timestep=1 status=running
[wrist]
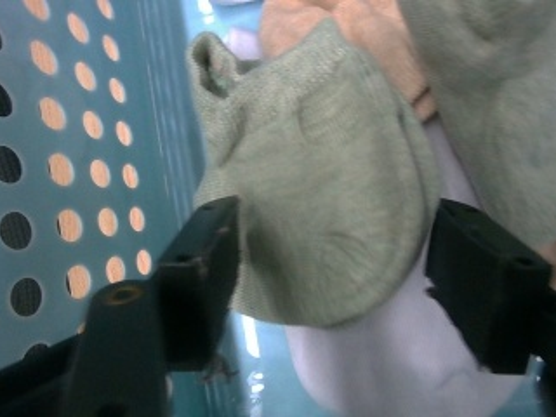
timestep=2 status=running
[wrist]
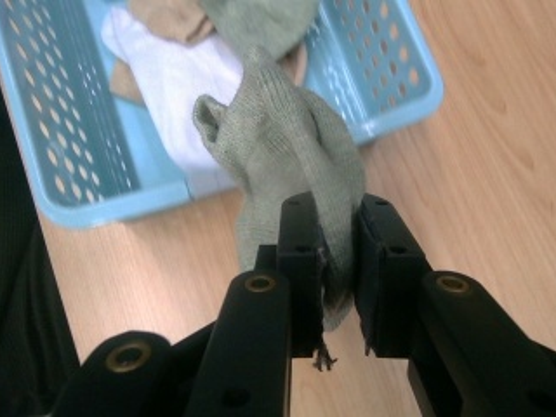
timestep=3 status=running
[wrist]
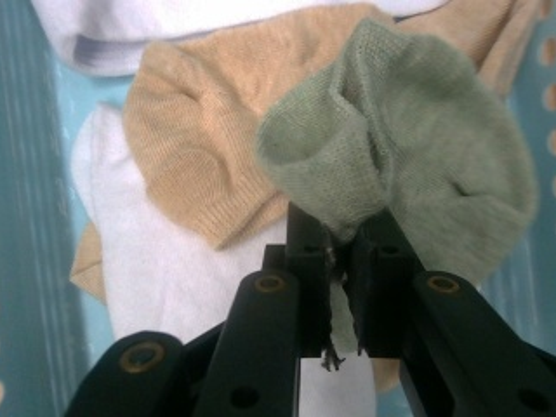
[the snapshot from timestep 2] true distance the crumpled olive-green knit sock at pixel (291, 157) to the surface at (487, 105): 0.25 meters
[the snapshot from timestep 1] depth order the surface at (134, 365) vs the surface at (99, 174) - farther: The surface at (99, 174)
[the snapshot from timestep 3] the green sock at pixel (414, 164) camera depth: 0.09 meters
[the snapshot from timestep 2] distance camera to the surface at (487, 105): 0.29 meters
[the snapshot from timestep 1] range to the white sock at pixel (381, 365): 0.12 meters
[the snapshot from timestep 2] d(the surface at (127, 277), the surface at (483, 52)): 0.32 meters
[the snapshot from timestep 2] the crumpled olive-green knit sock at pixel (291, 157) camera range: 0.11 meters
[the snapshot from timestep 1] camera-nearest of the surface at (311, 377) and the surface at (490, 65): The surface at (490, 65)
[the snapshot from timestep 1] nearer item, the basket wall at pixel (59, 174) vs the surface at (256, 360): The basket wall at pixel (59, 174)
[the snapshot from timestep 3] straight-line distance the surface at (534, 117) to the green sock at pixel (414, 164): 0.07 meters
